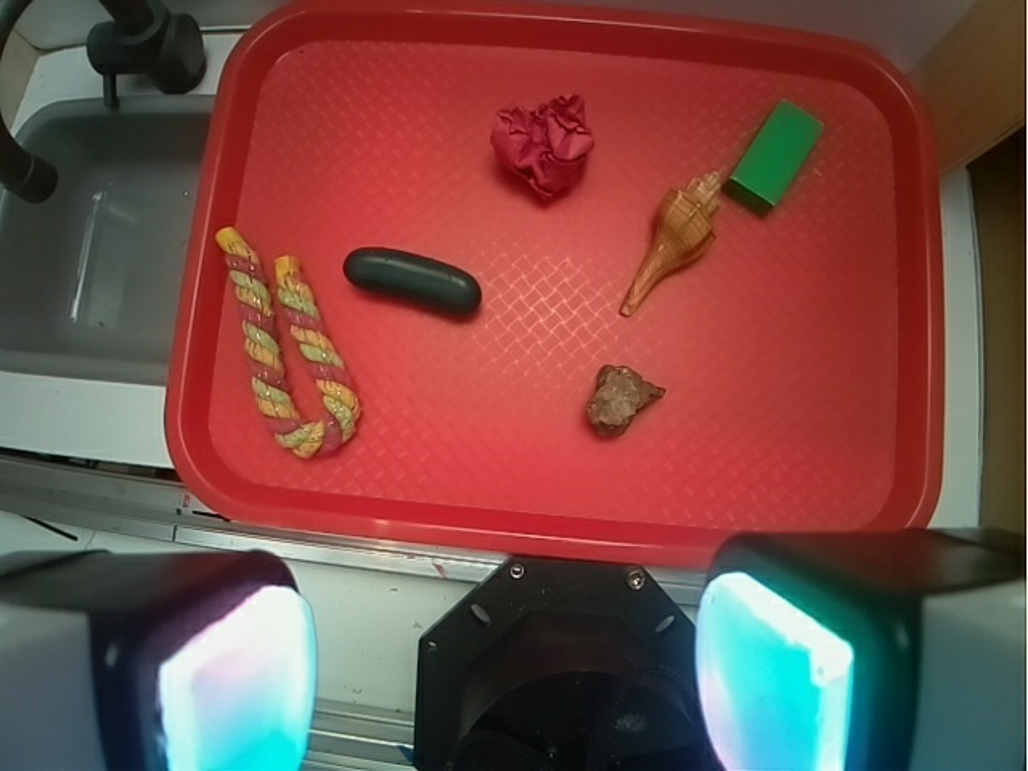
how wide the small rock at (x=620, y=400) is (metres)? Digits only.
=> 0.034
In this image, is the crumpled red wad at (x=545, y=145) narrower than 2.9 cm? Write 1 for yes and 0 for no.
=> 0
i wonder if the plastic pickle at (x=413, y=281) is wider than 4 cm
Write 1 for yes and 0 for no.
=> 0
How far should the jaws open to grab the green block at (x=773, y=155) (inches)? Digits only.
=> 1.2
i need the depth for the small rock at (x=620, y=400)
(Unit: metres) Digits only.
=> 0.248
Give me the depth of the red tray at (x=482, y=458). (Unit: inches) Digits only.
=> 11.0
